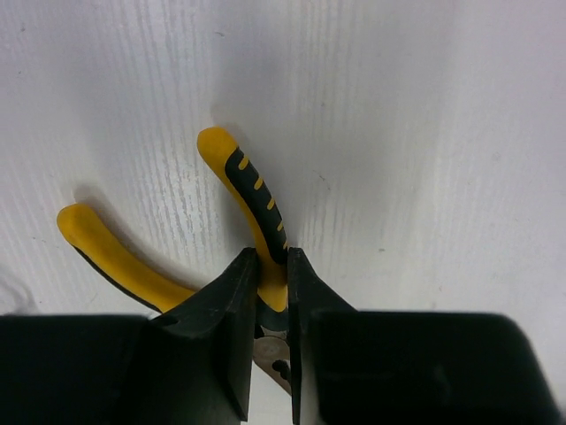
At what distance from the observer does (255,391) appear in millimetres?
203

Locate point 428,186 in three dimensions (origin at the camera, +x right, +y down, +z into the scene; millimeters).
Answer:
(65, -14, 157)

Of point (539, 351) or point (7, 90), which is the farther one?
point (539, 351)

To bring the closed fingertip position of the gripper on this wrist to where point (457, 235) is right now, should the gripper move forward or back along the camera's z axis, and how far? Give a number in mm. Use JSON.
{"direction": "forward", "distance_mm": 21}

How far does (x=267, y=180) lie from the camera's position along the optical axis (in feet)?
0.478

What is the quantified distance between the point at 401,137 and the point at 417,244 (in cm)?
5.6

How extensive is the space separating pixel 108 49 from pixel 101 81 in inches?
0.44

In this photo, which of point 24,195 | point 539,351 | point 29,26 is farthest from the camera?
point 539,351

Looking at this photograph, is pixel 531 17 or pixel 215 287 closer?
pixel 215 287

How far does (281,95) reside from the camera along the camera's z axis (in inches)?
5.17

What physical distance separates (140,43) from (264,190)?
0.067 metres

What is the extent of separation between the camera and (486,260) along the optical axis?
0.180m

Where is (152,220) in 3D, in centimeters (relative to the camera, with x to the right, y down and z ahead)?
(-5.7, 0.1, 14.7)

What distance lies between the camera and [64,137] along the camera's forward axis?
0.128 m

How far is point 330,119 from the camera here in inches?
5.42

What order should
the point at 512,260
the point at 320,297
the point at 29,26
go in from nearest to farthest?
the point at 320,297, the point at 29,26, the point at 512,260

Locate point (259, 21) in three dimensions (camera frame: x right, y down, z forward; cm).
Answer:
(-0.9, -6.8, 12.0)

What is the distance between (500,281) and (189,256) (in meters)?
0.166

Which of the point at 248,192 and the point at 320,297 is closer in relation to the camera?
the point at 320,297

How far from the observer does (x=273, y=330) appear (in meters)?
0.152

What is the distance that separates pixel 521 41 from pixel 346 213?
0.316 ft

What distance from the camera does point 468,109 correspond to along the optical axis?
14.3 centimetres

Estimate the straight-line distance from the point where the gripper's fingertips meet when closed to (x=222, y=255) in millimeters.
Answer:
25

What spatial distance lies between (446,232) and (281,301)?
8.8cm

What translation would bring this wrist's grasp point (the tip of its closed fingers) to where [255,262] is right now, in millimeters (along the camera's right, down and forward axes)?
(-6, 1, -20)

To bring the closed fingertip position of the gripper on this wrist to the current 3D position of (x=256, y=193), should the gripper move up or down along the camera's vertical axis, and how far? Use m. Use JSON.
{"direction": "up", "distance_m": 0.025}

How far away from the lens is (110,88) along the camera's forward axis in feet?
0.404
